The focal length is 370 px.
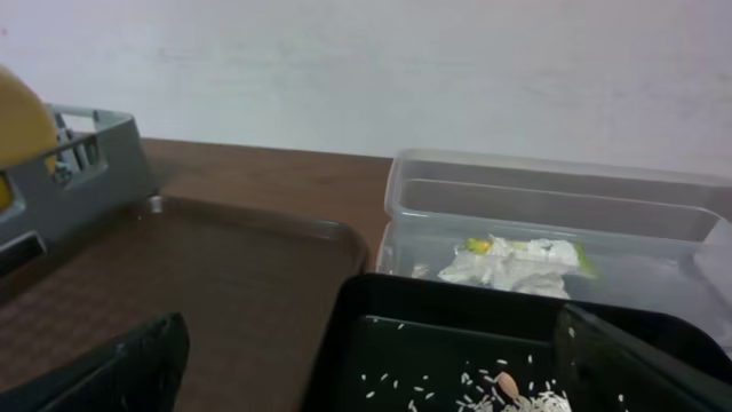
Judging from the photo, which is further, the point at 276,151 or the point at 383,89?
the point at 276,151

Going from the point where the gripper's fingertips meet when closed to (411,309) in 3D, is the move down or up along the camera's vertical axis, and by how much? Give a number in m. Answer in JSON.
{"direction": "down", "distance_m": 0.054}

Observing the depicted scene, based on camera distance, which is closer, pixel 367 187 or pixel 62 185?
pixel 62 185

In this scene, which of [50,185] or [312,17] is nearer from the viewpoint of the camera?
[50,185]

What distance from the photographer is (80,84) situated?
0.637 meters

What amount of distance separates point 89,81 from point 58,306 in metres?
0.482

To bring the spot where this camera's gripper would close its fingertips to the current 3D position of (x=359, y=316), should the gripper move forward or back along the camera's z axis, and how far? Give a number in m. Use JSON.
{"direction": "forward", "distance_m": 0.222}

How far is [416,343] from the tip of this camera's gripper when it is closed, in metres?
0.220

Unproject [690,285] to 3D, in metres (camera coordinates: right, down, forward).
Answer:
(0.323, 0.080, 0.362)

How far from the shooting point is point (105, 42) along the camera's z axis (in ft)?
1.954

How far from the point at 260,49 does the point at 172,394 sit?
0.564 m

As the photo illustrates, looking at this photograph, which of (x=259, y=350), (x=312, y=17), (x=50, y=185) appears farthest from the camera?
(x=312, y=17)

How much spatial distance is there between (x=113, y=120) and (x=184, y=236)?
0.194 metres

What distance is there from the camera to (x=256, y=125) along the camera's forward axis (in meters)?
0.629

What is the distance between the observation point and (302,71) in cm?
57.4

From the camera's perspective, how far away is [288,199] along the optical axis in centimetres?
49.4

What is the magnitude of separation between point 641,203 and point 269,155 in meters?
0.505

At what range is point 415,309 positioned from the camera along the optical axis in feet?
1.023

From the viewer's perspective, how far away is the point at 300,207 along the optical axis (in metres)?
0.477

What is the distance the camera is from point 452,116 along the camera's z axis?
57.5 centimetres

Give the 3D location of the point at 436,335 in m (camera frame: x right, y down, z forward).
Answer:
(0.060, 0.108, 0.304)

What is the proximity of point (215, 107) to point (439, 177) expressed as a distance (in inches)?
16.83

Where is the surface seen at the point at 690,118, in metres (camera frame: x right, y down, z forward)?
(0.470, -0.123, 0.528)

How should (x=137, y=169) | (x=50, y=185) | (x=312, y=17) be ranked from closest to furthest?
(x=50, y=185) < (x=137, y=169) < (x=312, y=17)

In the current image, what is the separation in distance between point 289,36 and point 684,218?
536 millimetres

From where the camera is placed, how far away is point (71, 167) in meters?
0.389

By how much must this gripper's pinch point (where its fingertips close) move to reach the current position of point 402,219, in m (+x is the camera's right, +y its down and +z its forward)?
(0.035, -0.022, 0.235)
